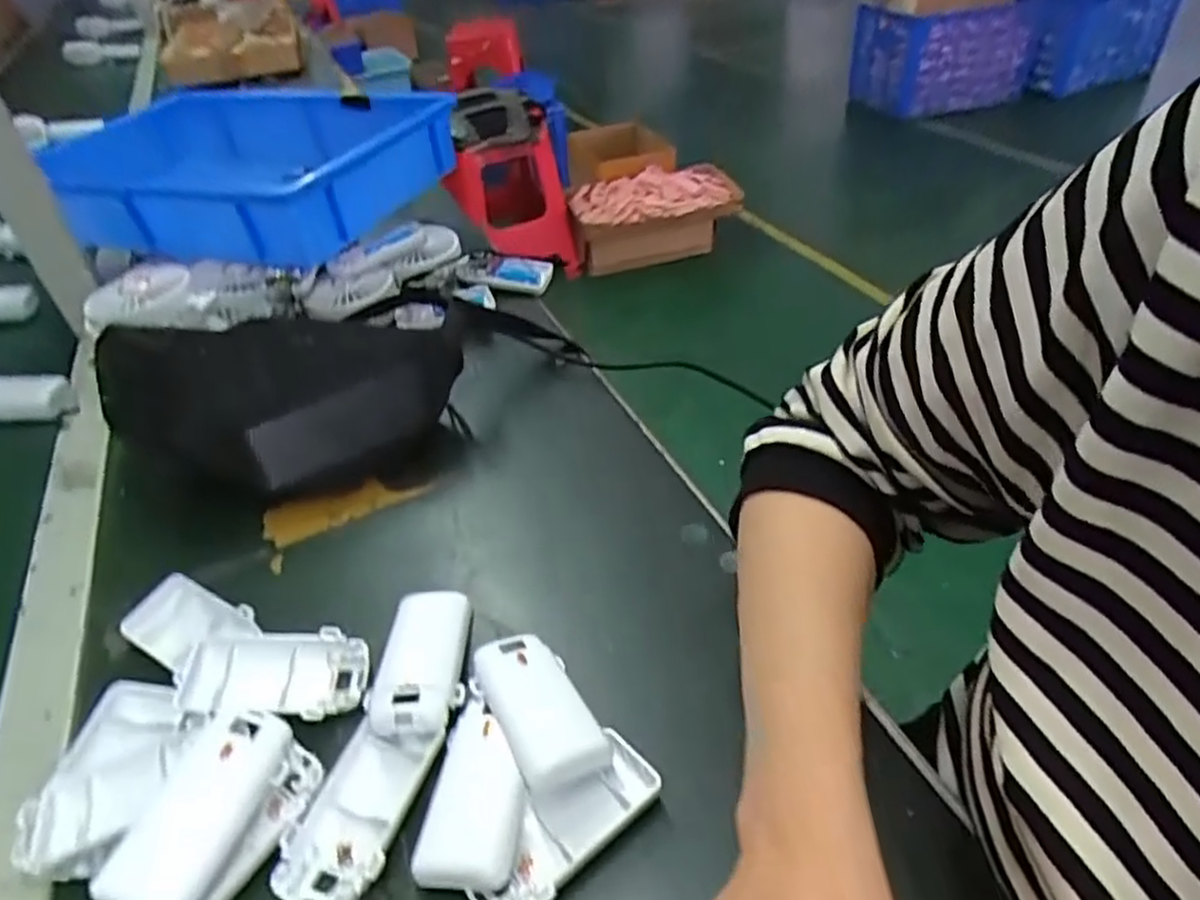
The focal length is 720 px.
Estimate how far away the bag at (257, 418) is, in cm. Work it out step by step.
Edge pixels: (99, 390), (461, 372)
True span: about 27.0 cm
Span in the image = sqrt((461 - 99)^2 + (390 - 372)^2) = 362 px
Distance = focal length * true span / span in the image = 720 * 27.0 / 362 = 53.7 cm
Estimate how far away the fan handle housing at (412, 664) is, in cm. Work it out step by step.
Edge pixels: (451, 590), (401, 736)
True span: about 8.5 cm
Span in the image = sqrt((451 - 401)^2 + (736 - 590)^2) = 154 px
Distance = focal length * true span / span in the image = 720 * 8.5 / 154 = 39.7 cm
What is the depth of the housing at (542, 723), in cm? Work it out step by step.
Edge pixels: (505, 638), (577, 781)
True span: about 8.3 cm
Span in the image = sqrt((577 - 505)^2 + (781 - 638)^2) = 160 px
Distance = focal length * true span / span in the image = 720 * 8.3 / 160 = 37.4 cm
